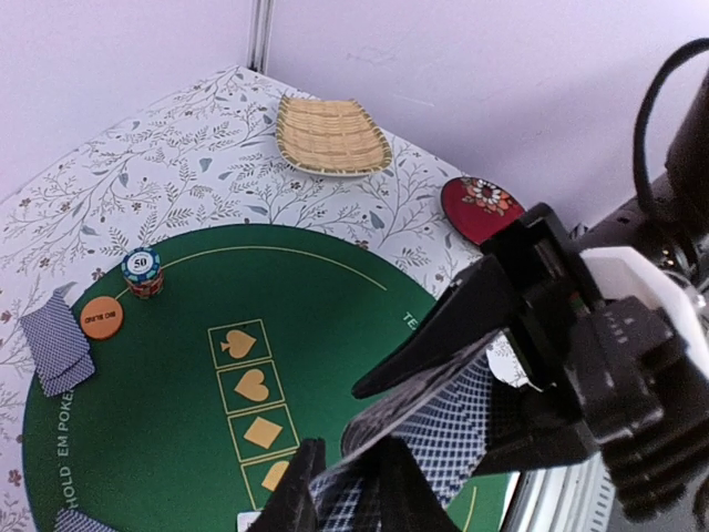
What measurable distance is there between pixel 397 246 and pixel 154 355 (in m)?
0.310

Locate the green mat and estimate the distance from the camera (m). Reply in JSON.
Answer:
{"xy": [166, 444], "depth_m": 0.275}

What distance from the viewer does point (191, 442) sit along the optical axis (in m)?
0.282

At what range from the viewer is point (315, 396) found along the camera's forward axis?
33.6cm

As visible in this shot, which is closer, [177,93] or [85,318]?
[85,318]

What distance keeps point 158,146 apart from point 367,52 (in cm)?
40.1

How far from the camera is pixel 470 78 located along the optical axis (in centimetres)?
56.1

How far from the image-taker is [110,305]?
0.332 m

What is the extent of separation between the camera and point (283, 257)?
0.422 m

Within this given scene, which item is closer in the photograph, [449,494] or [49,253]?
[449,494]

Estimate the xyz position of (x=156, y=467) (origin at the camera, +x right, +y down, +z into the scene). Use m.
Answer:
(-0.167, 0.176, 0.261)

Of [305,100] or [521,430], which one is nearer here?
[521,430]

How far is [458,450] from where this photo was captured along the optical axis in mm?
118

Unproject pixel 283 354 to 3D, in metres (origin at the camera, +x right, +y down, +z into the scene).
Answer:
(-0.066, 0.090, 0.354)

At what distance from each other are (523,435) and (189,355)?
0.991ft

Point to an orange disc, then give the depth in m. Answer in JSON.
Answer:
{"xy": [101, 317], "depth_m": 0.322}

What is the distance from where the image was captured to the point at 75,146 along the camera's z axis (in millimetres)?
456

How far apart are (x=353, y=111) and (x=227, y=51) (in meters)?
0.304

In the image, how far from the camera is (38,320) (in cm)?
29.7
